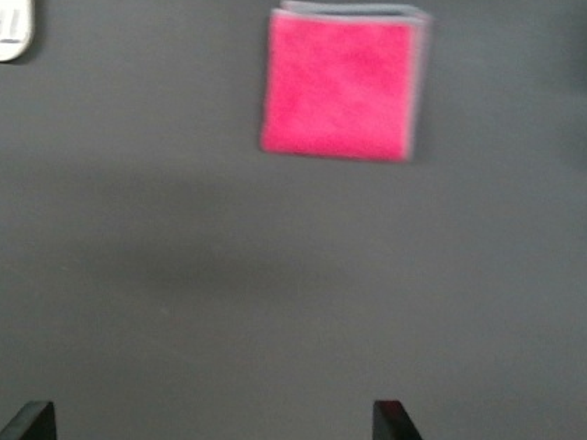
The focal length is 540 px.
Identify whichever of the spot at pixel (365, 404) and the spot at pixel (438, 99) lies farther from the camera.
The spot at pixel (365, 404).
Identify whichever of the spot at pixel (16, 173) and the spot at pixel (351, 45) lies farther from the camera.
The spot at pixel (16, 173).
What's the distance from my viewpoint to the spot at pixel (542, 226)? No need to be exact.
48 cm.
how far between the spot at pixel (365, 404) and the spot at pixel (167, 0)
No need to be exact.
42 cm.
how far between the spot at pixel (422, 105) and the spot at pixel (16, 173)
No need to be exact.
39 cm.
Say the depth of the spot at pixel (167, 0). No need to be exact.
46 cm.
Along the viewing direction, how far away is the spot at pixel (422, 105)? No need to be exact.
46 cm.
